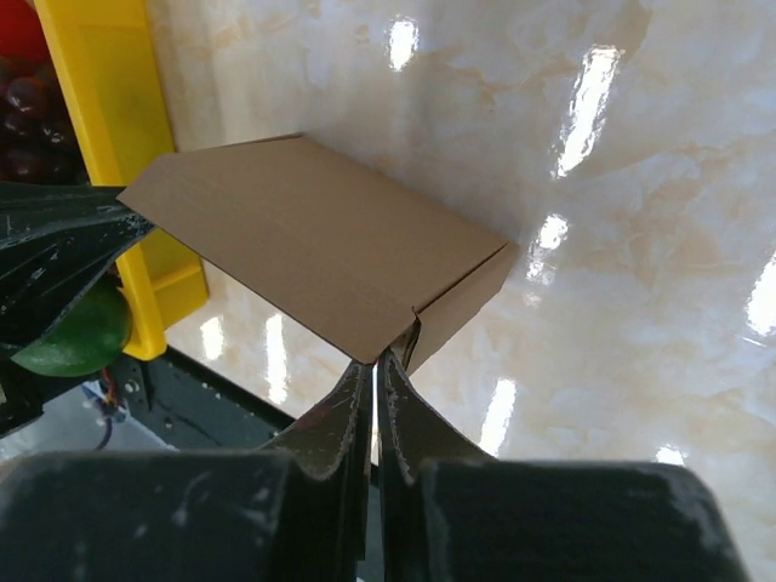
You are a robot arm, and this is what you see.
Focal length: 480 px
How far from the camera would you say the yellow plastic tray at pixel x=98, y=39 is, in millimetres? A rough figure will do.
244 millimetres.
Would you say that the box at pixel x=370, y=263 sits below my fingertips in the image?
No.
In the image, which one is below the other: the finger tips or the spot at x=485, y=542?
The spot at x=485, y=542.
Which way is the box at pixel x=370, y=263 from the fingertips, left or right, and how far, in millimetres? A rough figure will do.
Left 2 millimetres.
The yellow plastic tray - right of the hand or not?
No.
